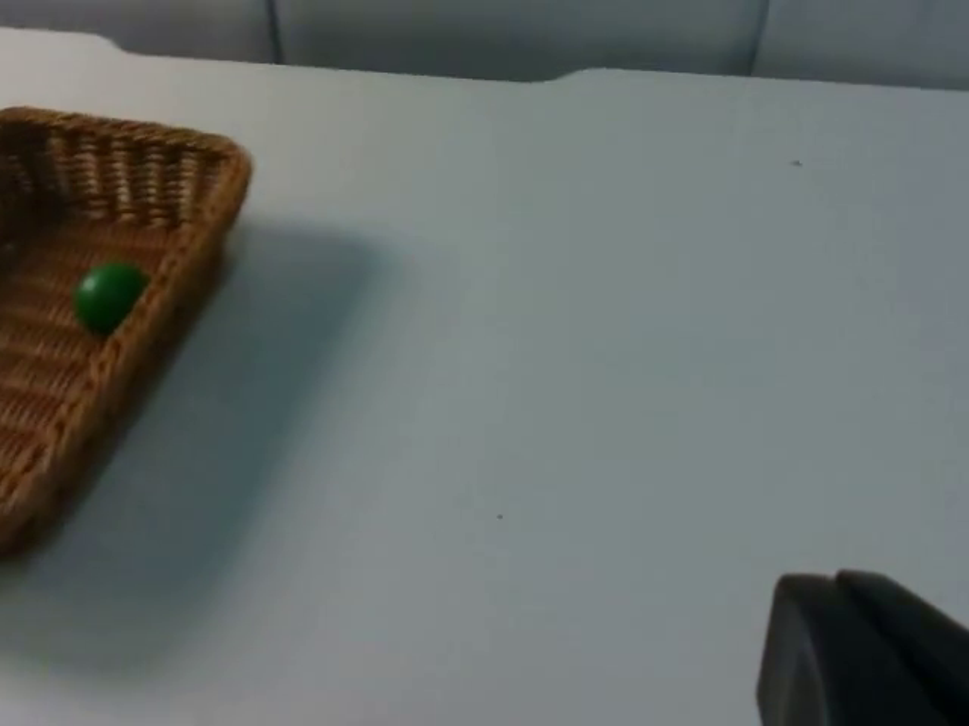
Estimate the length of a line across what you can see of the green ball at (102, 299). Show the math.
Physical size ≈ 4.0 cm
Edge pixels: (85, 325), (128, 264)
Apparent size = √((128 − 85)² + (325 − 264)²) = 75 px
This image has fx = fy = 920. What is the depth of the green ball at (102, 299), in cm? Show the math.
Distance from the camera = focal length × physical size / apparent size = 920 × 4.0 / 75 = 49.1 cm
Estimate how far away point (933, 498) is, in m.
0.454
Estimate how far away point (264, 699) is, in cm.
39.3
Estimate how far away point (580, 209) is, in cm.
61.7
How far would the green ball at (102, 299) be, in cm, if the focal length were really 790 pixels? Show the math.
Distance from the camera = focal length × physical size / apparent size = 790 × 4.0 / 75 = 42.1 cm
